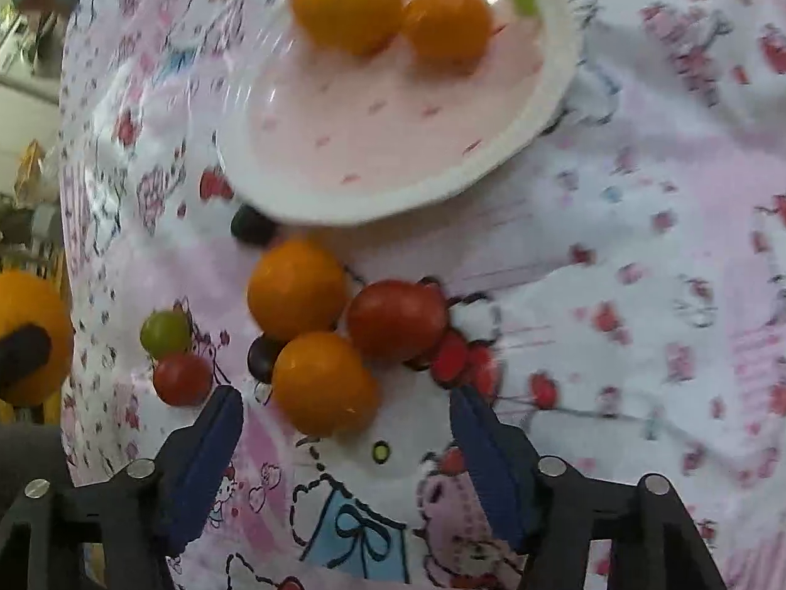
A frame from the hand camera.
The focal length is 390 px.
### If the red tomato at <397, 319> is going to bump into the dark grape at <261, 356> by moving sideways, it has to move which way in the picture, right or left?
left

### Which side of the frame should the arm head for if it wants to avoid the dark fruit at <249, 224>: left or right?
right

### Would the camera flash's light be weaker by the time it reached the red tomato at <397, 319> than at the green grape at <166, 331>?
no

